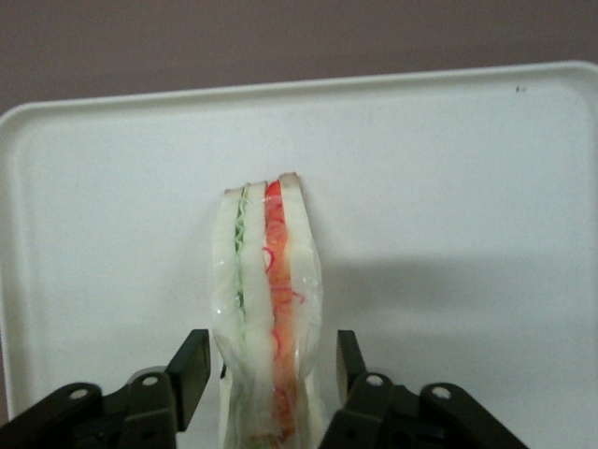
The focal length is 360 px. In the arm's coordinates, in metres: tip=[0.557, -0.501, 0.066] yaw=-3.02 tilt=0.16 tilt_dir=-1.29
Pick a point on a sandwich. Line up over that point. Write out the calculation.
Sandwich: pixel (266, 299)
Spot straight below the gripper: (274, 345)
Error right in the image ~ -0.003 m
Error up in the image ~ 0.022 m
Image right, in the arm's axes = (cos(yaw), sin(yaw)) = (cos(-3.02), sin(-3.02)) = (-0.993, -0.121)
Image up, in the arm's axes = (-sin(yaw), cos(yaw)) = (0.121, -0.993)
Move = error right * image right + error up * image up = -0.003 * (-0.993, -0.121) + 0.022 * (0.121, -0.993) = (0.006, -0.021) m
Goal = tip + move = (0.557, -0.501) + (0.006, -0.021) = (0.563, -0.522) m
Distance to move = sqrt(0.006**2 + (-0.021)**2) = 0.022 m
Already lined up (within 0.02 m)? 0.022 >= 0.02, so no
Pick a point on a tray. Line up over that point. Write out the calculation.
Tray: pixel (448, 187)
Spot straight below the gripper: (274, 345)
Error right in the image ~ 0.102 m
Error up in the image ~ 0.076 m
Image right, in the arm's axes = (cos(yaw), sin(yaw)) = (cos(-3.02), sin(-3.02)) = (-0.993, -0.121)
Image up, in the arm's axes = (-sin(yaw), cos(yaw)) = (0.121, -0.993)
Move = error right * image right + error up * image up = 0.102 * (-0.993, -0.121) + 0.076 * (0.121, -0.993) = (-0.092, -0.088) m
Goal = tip + move = (0.557, -0.501) + (-0.092, -0.088) = (0.465, -0.589) m
Distance to move = sqrt((-0.092)**2 + (-0.088)**2) = 0.127 m
Already lined up (within 0.02 m)? 0.127 >= 0.02, so no
